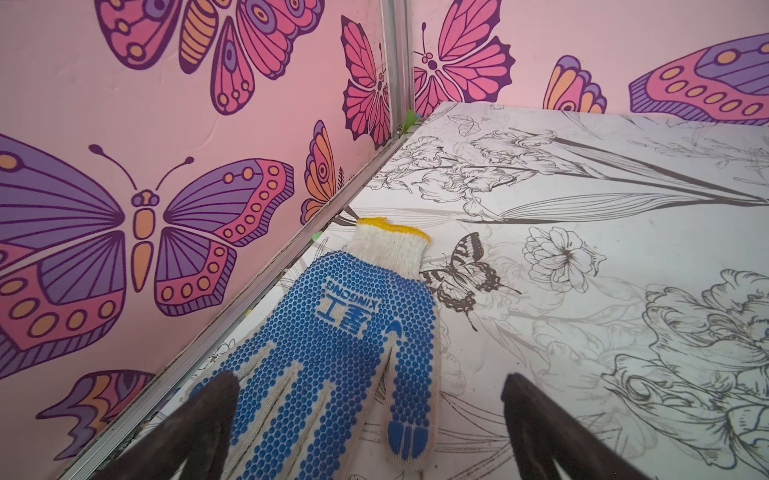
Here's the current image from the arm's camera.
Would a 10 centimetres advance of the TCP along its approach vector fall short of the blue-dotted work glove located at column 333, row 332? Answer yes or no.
No.
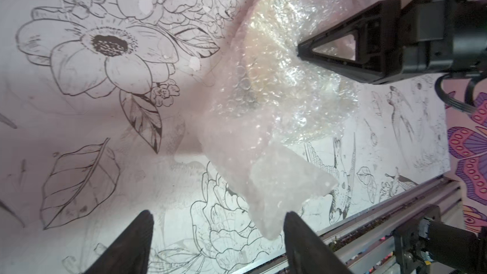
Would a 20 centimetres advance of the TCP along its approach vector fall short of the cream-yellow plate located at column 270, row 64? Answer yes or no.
No.
